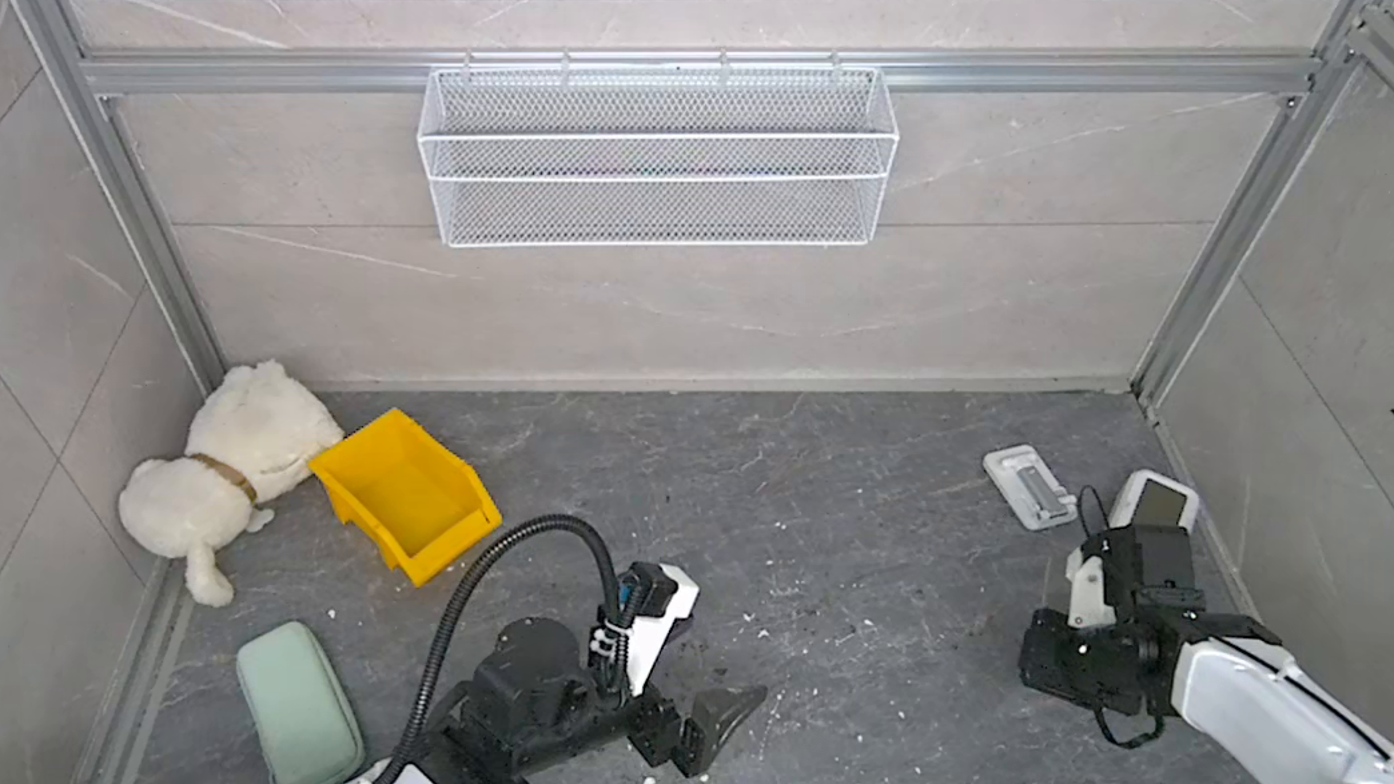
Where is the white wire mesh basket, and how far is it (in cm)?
(522, 167), 90.5 cm
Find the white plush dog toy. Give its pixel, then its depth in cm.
(254, 430), 107.3 cm
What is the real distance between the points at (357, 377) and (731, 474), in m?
0.506
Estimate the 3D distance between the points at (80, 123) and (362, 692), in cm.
62.4
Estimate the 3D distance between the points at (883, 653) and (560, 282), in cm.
55.7
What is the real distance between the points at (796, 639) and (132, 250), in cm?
83.0
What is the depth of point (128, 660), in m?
1.052
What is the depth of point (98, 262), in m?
0.980
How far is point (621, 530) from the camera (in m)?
1.094
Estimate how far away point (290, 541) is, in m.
1.091
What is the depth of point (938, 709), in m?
0.961
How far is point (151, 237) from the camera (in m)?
1.060
